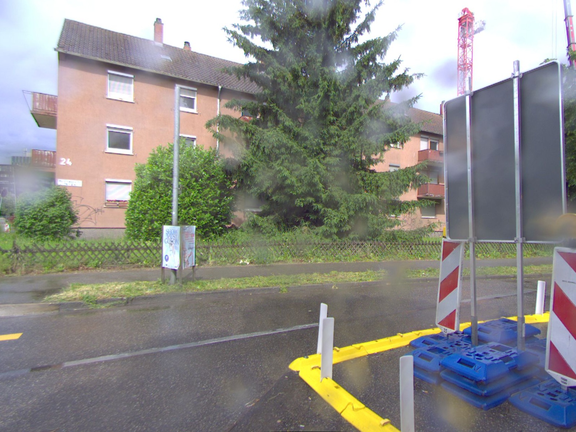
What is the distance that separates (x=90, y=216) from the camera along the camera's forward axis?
1895 centimetres

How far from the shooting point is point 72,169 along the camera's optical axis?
18.6m

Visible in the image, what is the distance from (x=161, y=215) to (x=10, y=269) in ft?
21.9

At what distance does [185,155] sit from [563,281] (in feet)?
49.4

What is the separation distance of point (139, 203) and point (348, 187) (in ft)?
30.2

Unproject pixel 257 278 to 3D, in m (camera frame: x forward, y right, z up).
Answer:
(8.20, -0.70, -1.39)

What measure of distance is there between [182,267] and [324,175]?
869 centimetres

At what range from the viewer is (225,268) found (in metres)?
10.9

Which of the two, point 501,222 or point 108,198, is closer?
point 501,222

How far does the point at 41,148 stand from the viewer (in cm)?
1901

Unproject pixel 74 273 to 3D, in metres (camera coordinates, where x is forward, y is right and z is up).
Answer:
(9.06, -5.25, -1.36)

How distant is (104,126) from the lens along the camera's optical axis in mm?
19360

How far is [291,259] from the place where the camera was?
1180 centimetres

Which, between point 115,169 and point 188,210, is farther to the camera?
point 115,169

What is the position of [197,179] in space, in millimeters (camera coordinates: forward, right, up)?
(15986, -3982, 1560)

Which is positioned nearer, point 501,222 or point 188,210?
point 501,222

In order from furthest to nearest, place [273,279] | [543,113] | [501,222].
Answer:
[273,279] → [501,222] → [543,113]

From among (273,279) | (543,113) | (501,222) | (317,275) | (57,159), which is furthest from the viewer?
(57,159)

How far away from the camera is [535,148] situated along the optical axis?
3.27 m

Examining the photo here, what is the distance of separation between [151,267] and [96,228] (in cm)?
1100

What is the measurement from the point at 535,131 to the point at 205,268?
8.69m

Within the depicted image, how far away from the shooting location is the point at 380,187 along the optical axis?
15.0 m

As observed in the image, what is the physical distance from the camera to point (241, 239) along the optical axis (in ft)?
40.2
